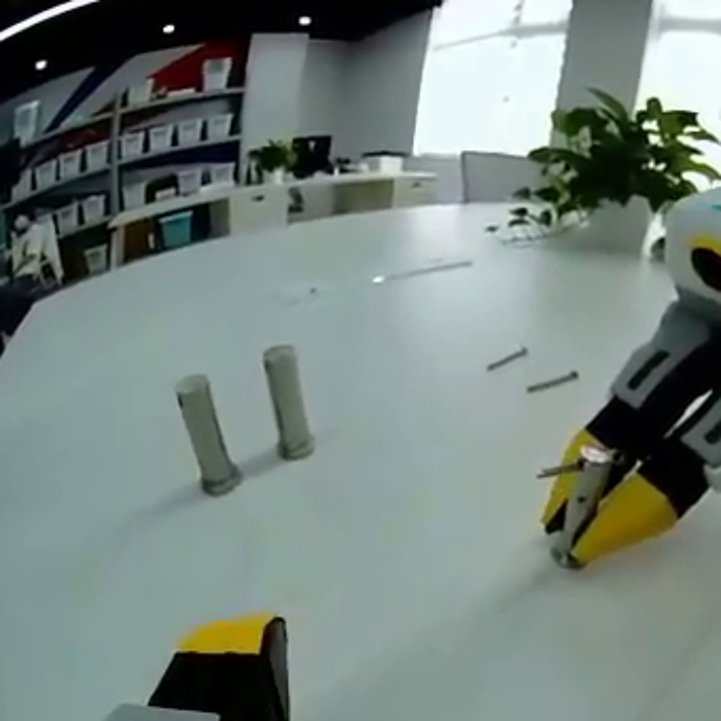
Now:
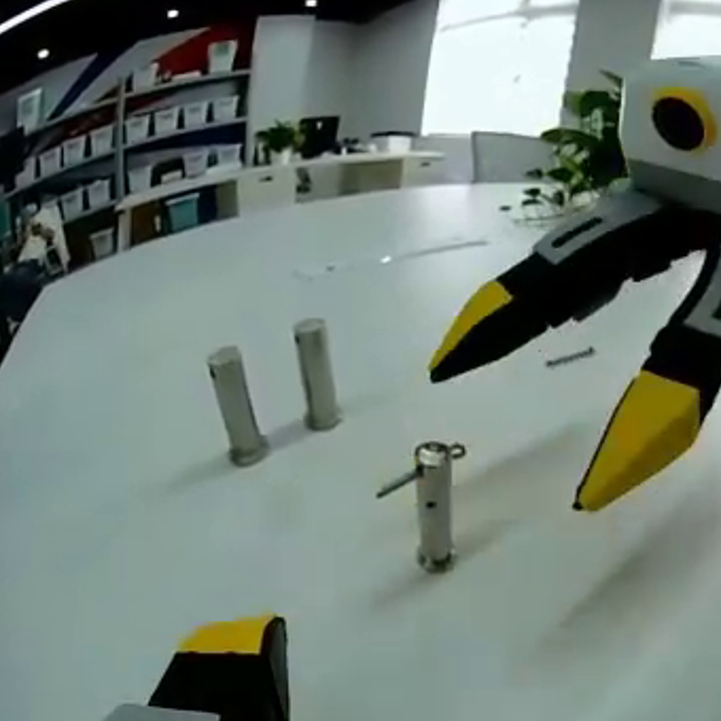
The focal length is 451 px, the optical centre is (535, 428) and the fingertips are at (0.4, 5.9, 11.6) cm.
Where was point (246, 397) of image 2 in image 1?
[215, 425]
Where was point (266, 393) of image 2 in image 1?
[235, 422]
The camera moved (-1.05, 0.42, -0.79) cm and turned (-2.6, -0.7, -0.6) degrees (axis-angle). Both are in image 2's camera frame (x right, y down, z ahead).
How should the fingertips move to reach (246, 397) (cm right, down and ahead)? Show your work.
In image 1: (215, 425)
Lens distortion: too large to triangulate
Estimated depth ≈ 20.5 cm
Right of the camera ≈ -15.5 cm
Down from the camera ≈ -1.7 cm
From the fingertips = (right, down, depth) - fingertips = (-15.5, -1.7, 20.5) - (0.4, 5.9, 11.6) = (-15.9, -7.6, 8.9) cm
Is that point where the fingertips would close? no
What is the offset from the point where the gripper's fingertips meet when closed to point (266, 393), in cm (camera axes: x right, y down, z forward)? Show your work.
In image 1: (235, 422)
Lens distortion: too large to triangulate
Estimated depth ≈ 27.3 cm
Right of the camera ≈ -18.8 cm
Down from the camera ≈ -2.4 cm
From the fingertips = (right, down, depth) - fingertips = (-18.8, -2.4, 27.3) - (0.4, 5.9, 11.6) = (-19.2, -8.3, 15.7) cm
Is that point where the fingertips would close? no
